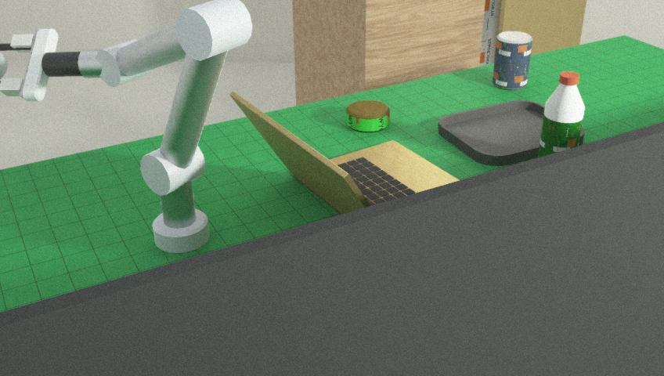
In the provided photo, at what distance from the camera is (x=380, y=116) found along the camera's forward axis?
143.3 cm

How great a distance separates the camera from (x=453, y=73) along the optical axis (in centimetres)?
171.5

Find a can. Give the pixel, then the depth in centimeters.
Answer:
(512, 60), 158.6 centimeters

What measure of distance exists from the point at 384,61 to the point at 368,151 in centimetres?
117.3

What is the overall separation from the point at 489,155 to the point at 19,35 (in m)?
0.830

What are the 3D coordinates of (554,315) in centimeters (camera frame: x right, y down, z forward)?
(29.8, 17.0, 101.1)

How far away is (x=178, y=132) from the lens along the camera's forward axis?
99.1cm

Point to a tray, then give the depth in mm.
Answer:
(497,131), 1436 mm

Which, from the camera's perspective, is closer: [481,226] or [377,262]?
[377,262]

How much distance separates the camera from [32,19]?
3.891 m

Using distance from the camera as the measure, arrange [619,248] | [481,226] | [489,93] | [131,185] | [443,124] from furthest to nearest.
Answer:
[489,93] → [443,124] → [131,185] → [619,248] → [481,226]

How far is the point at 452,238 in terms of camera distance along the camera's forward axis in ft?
2.783

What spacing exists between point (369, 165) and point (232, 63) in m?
2.780

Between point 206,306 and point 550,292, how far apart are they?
0.481 metres

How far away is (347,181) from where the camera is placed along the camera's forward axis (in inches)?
36.69

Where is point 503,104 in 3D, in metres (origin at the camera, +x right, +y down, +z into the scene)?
(0.342, -0.167, 1.507)

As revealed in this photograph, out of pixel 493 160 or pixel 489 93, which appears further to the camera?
pixel 489 93

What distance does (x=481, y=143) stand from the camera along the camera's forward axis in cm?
139.3

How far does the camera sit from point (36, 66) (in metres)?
1.245
